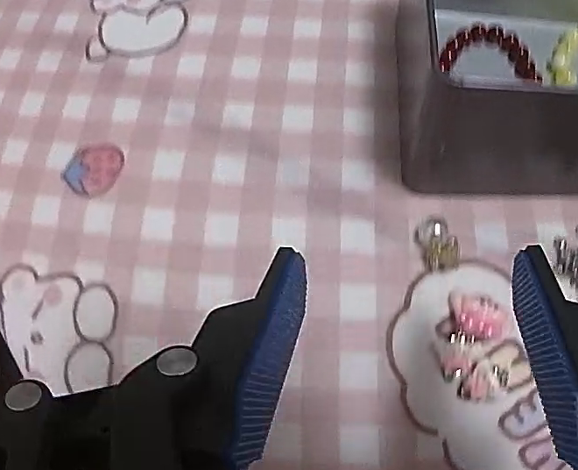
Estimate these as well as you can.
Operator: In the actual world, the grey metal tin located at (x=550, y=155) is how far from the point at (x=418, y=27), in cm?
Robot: 6.2cm.
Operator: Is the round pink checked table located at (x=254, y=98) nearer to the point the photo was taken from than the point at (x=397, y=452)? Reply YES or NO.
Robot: NO.
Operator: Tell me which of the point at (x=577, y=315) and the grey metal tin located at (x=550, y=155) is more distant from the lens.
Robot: The grey metal tin located at (x=550, y=155).
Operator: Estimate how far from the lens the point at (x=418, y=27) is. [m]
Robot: 0.163m.
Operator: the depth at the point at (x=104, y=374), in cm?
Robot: 17.9cm.
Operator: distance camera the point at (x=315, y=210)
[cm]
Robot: 19.8cm.
